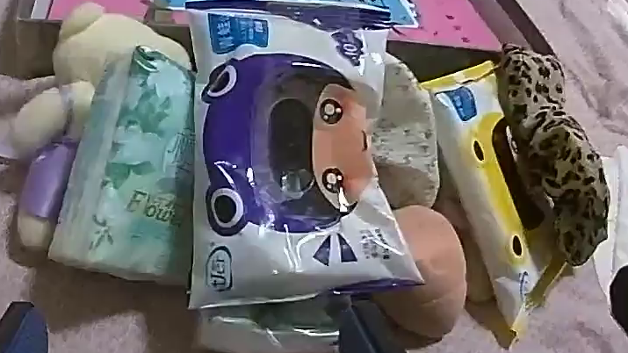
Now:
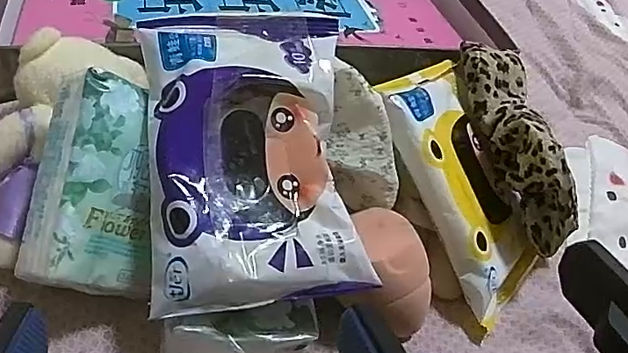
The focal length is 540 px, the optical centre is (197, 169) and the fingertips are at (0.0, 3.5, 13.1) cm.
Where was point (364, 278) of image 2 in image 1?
[406, 276]
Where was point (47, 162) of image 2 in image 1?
[88, 142]
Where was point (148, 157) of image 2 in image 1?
[194, 142]
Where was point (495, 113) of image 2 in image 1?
[535, 118]
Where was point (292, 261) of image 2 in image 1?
[336, 255]
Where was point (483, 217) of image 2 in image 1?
[519, 221]
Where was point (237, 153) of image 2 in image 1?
[284, 143]
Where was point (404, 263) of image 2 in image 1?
[444, 264]
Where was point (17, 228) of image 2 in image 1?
[51, 208]
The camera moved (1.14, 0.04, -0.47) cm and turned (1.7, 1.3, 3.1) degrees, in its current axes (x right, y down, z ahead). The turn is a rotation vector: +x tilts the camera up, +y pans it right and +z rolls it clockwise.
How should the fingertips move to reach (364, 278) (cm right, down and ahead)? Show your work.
Match in image 1: (406, 276)
Lens distortion: too large to triangulate
Depth ≈ 17.0 cm
Right of the camera ≈ 5.5 cm
Down from the camera ≈ 3.6 cm
From the fingertips = (right, down, depth) - fingertips = (5.5, 3.6, 17.0) - (0.0, 3.5, 13.1) = (5.5, 0.1, 3.9) cm
If I closed now, would that point be between the fingertips? no
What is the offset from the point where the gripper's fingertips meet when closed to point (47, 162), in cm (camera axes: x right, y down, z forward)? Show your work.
Match in image 1: (88, 142)
Lens distortion: too large to triangulate
Depth ≈ 18.5 cm
Right of the camera = (x - centre x) * depth / focal length = (47 - 197) * 18.5 / 540 = -5.1 cm
Down from the camera = (y - centre y) * depth / focal length = (162 - 169) * 18.5 / 540 = -0.2 cm
From the fingertips = (right, down, depth) - fingertips = (-5.1, -0.2, 18.5) - (0.0, 3.5, 13.1) = (-5.1, -3.7, 5.4) cm
If I closed now, would that point be between the fingertips? no
